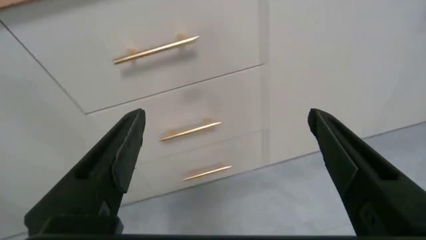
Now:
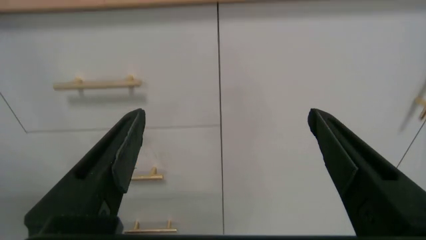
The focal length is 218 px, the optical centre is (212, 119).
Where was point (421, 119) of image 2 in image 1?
out of view
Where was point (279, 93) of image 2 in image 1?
[313, 23]
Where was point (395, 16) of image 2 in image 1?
out of view
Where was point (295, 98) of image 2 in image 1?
[325, 25]
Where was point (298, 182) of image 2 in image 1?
[325, 102]
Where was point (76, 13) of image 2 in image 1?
out of view
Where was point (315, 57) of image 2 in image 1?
out of view
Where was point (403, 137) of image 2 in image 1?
[410, 40]
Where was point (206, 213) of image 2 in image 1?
[249, 149]
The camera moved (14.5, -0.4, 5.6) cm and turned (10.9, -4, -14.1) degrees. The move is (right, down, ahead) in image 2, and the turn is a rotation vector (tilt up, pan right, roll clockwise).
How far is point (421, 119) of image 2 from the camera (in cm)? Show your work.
In image 1: out of view, so can't triangulate
Depth ≈ 43.1 cm
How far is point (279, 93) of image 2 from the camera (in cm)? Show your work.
In image 1: (313, 23)
Lens distortion: small
Without the rotation = (313, 23) rotated by (-10.9, 4, 14.1) degrees = (341, 94)
Parallax in x = 341 - 279 = 62 px
Pixels from centre = 341 - 212 = 129 px
Depth = (focal length × move right - pixels from centre × move ahead) / parallax = (218 × 14.5 - 129 × 5.6) / 62 = (3161 - 722.4) / 62 = 2438.6 / 62 = 39.3 cm
